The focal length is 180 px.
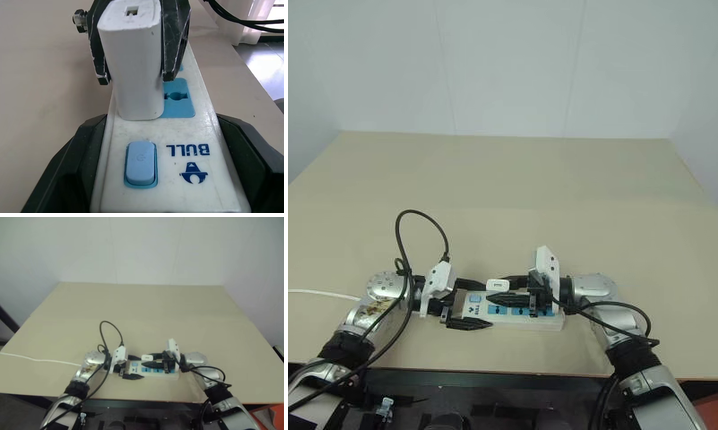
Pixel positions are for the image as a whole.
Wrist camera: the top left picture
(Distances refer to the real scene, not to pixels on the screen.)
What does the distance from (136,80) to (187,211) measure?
5.0cm

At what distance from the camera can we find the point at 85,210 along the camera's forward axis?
0.213ft

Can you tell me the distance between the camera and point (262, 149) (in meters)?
0.065

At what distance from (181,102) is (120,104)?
0.034 m

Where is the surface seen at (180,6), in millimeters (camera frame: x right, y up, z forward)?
(18, 48, 88)

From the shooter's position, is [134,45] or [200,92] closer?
[134,45]

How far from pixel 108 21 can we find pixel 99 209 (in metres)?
0.066

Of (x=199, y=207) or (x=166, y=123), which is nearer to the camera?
(x=199, y=207)

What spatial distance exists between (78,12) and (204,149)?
0.129m

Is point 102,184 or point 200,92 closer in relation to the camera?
point 102,184

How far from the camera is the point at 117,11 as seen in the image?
7.0 cm

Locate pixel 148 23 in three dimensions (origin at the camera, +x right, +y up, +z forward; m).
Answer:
(0.002, 0.028, 0.061)

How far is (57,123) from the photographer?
0.415ft

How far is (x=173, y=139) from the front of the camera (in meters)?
0.082

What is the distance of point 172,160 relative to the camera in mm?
76

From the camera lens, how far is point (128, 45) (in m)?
0.063

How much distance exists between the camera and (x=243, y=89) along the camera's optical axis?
0.151 metres
